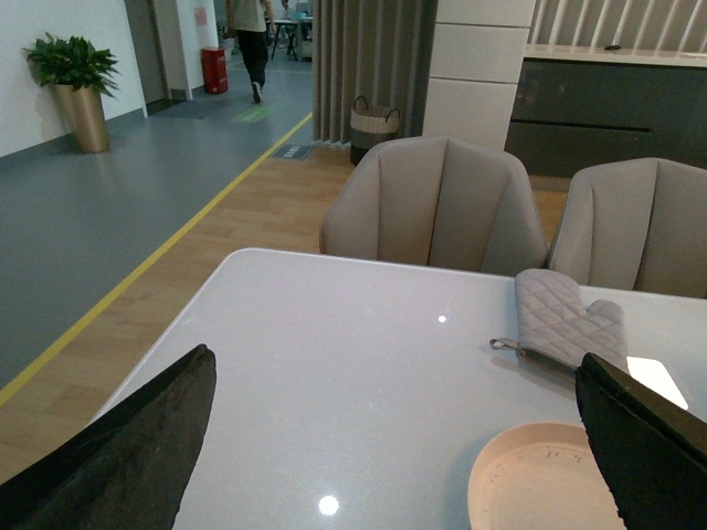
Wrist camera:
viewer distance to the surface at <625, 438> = 83 millimetres
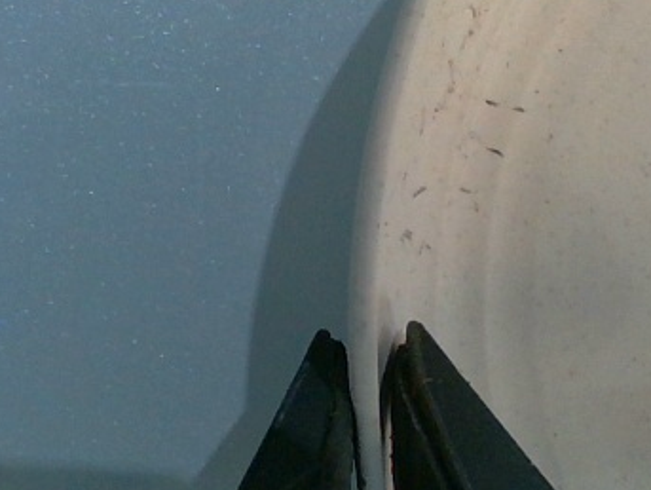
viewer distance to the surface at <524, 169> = 114 millimetres
